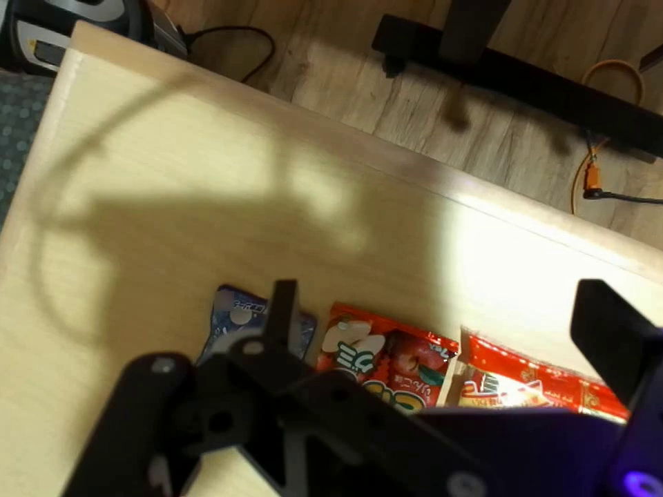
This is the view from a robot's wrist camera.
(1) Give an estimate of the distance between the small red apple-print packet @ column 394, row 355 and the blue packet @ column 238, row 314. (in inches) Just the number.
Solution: 5
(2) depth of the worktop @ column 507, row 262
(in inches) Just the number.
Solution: 15
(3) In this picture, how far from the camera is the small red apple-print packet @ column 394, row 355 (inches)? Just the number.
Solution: 15
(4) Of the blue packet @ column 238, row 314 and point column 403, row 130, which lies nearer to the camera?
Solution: blue packet @ column 238, row 314
